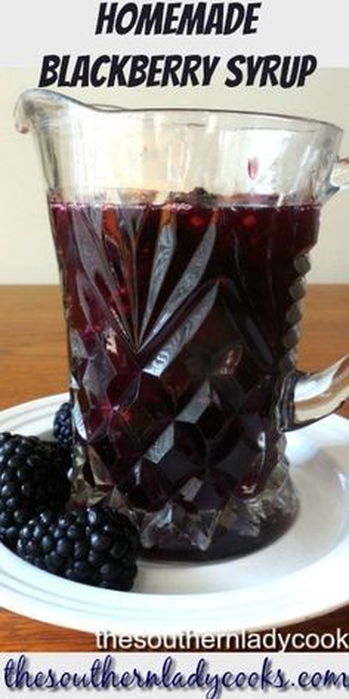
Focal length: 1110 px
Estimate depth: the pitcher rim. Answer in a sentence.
Looking through the camera, the pitcher rim is about 10.9 in away.
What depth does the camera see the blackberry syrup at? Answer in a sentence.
The camera is separated from the blackberry syrup by 11.3 in.
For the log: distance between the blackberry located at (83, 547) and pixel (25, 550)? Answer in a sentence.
The real-world distance between the blackberry located at (83, 547) and pixel (25, 550) is approximately 0.6 in.
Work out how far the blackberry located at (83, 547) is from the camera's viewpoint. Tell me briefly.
The blackberry located at (83, 547) sits 10.6 in from the camera.
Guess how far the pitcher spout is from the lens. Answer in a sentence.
The distance from the camera to the pitcher spout is 11.2 in.
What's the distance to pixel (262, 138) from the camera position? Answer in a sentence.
The distance from the camera to pixel (262, 138) comes out to 11.1 in.
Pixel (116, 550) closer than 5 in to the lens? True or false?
False
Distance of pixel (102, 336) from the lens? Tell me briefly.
In camera coordinates, pixel (102, 336) has a depth of 11.7 in.
